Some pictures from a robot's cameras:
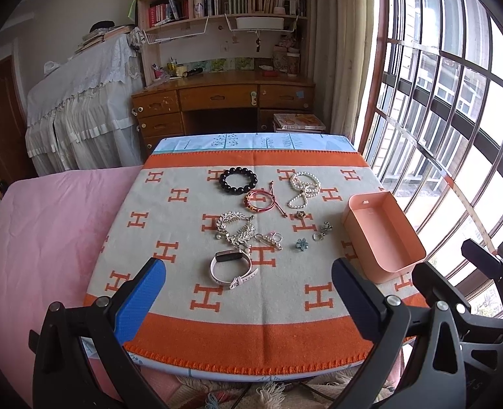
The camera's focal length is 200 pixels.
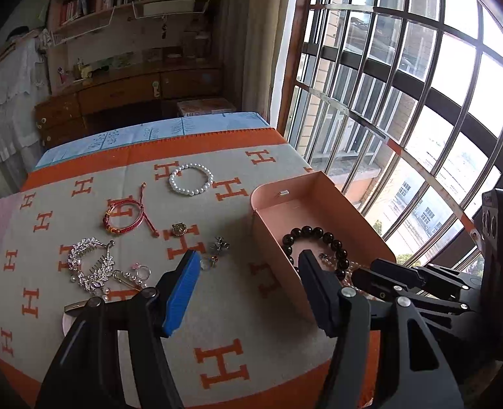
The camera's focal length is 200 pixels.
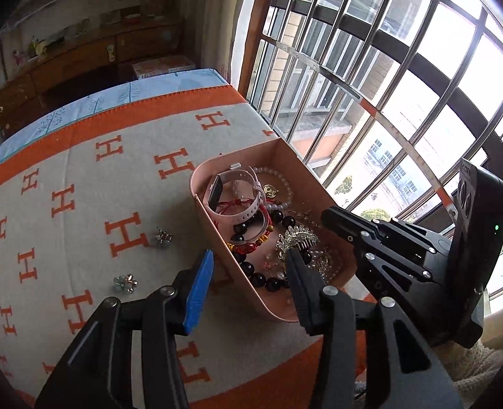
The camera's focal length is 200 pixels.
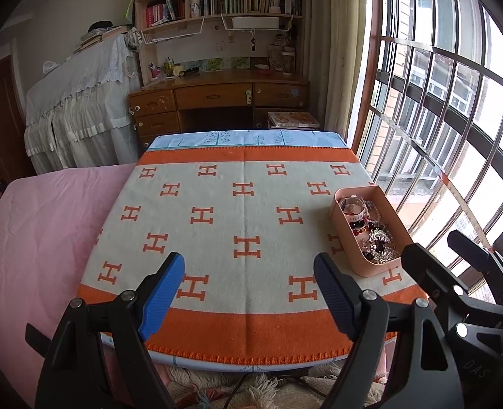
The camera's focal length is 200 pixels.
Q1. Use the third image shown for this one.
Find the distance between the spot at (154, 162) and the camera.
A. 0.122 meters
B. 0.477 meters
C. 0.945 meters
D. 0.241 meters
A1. D

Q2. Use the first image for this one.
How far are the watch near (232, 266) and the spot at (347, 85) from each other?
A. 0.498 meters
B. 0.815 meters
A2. B

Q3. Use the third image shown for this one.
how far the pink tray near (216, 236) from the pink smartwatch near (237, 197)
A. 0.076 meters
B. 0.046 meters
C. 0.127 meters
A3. A

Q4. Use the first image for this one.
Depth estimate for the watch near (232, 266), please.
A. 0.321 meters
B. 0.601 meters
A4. A

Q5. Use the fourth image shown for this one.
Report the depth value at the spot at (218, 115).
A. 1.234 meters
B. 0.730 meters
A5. A

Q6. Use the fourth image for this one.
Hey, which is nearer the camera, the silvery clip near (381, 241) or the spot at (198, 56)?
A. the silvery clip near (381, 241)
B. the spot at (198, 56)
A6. A

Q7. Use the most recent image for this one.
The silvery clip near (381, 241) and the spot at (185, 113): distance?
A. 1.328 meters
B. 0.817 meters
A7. A

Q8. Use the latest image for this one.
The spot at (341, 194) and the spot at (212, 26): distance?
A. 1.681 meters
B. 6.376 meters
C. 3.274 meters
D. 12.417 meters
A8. A

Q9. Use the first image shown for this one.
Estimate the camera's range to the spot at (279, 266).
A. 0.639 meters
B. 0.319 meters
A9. B

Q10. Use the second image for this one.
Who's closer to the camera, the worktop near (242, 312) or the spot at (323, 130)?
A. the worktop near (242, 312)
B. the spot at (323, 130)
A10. A

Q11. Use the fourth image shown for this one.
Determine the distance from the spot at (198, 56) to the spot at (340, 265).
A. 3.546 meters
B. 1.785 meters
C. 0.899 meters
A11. B

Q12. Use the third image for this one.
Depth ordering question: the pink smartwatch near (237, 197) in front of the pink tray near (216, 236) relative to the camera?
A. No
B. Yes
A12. A

